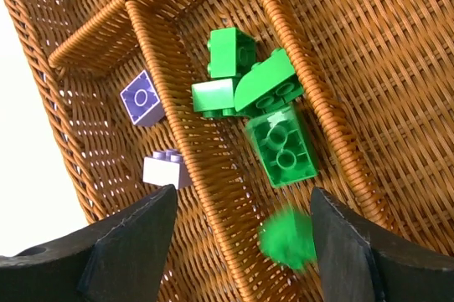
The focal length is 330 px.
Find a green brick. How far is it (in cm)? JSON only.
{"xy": [233, 51], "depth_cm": 21.2}
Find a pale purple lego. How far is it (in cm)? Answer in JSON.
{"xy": [140, 97], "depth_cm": 26.0}
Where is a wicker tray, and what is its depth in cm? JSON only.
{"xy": [406, 107], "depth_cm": 20.2}
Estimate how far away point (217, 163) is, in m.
0.227
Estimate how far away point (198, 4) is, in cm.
25.6
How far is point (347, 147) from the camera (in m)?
0.168
